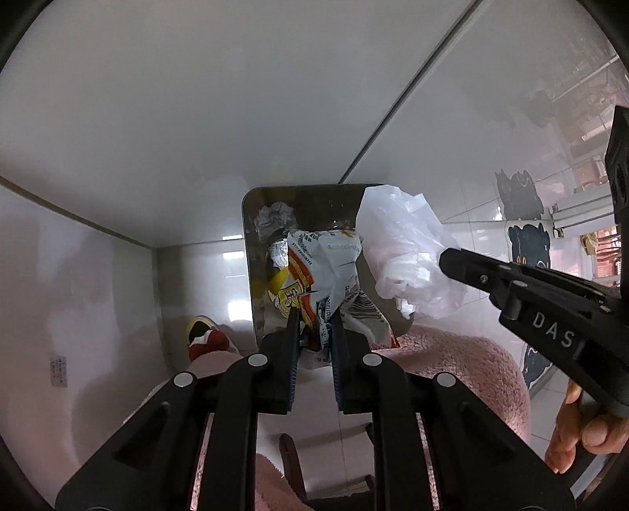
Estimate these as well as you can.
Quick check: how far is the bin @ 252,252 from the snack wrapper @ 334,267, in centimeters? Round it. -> The Euclidean distance from the bin @ 252,252 to the snack wrapper @ 334,267 measures 16 centimetres.
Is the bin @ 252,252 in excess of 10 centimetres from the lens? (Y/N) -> Y.
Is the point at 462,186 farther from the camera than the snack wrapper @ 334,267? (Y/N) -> Y.
